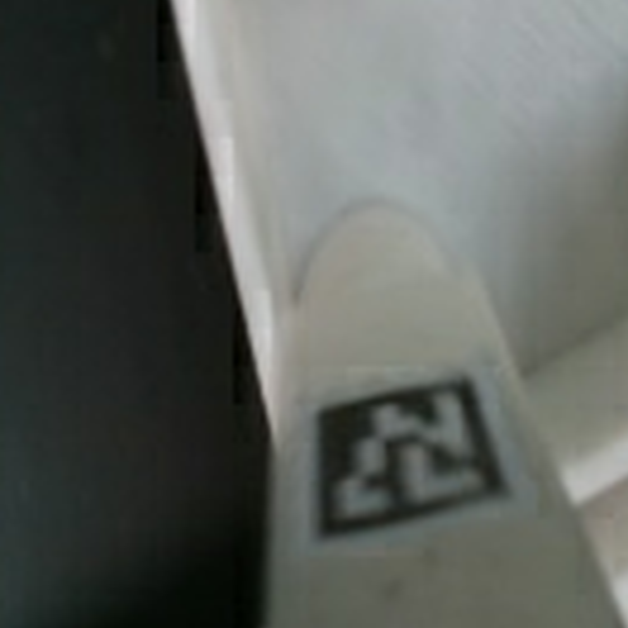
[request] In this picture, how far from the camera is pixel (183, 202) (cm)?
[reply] 14.2 centimetres
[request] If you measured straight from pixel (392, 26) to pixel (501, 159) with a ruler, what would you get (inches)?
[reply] 1.0 inches
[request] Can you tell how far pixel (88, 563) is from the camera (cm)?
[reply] 15.5 centimetres
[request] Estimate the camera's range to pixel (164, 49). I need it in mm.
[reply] 137 millimetres
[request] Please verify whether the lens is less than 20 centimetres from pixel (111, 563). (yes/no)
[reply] yes
